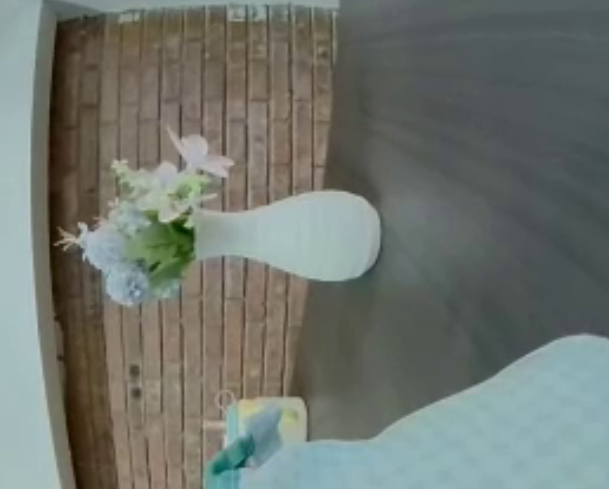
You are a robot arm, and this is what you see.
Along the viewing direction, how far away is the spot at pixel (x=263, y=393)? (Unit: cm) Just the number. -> 96.3
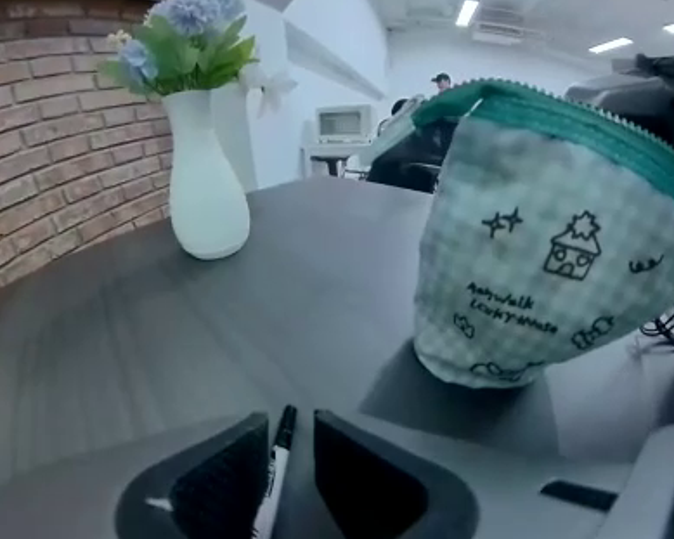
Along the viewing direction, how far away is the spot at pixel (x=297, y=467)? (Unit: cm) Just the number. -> 11.6
